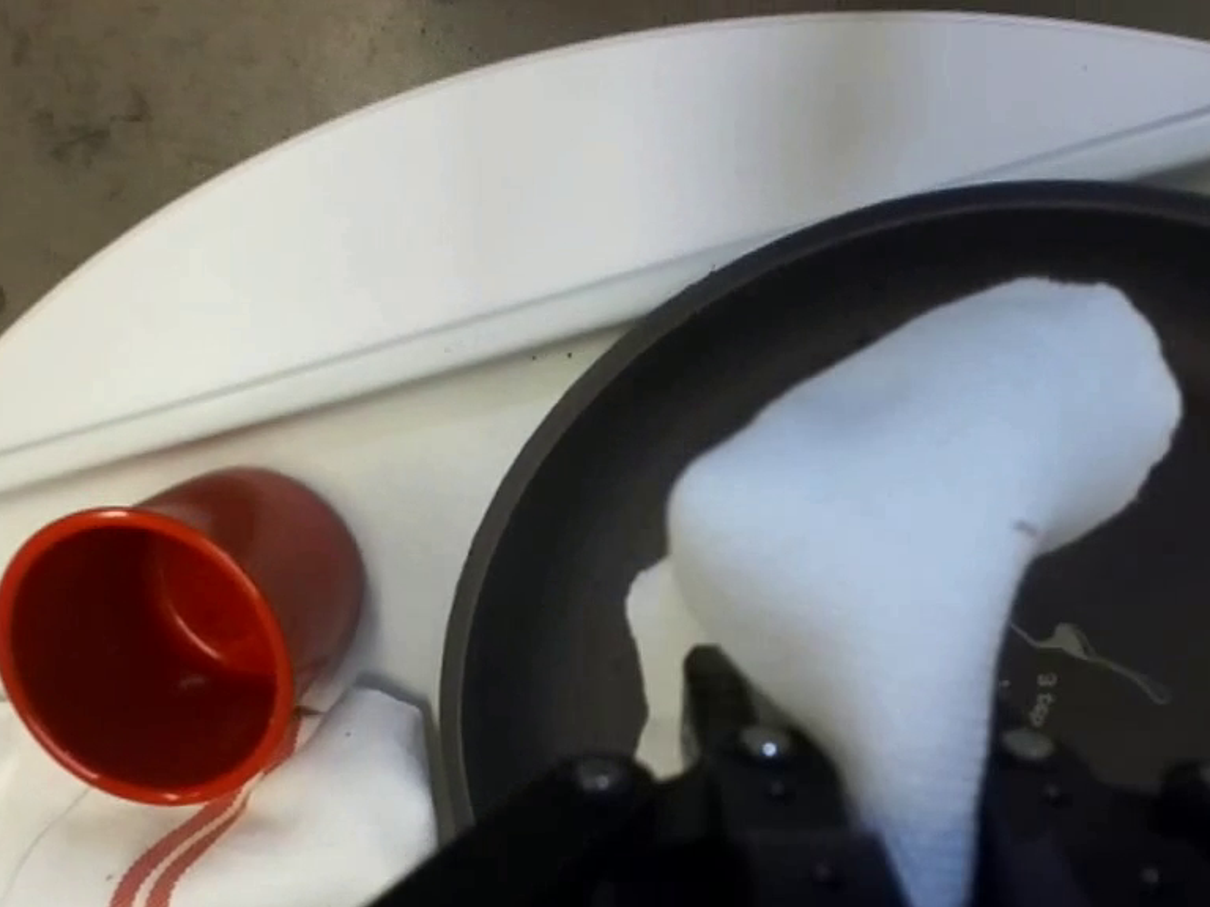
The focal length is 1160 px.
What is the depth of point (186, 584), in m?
0.403
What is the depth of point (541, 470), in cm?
31.9
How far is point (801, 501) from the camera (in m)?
0.134
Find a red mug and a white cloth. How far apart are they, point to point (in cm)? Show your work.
Red mug: at (177, 603), depth ≈ 40.6 cm
White cloth: at (85, 876), depth ≈ 40.0 cm
Offset across the image ≈ 9.8 cm
Depth offset = 40.6 - 40.0 = 0.6 cm
Distance = √(offset across the image² + depth offset²) = √(9.8² + 0.6²) = 9.8 cm
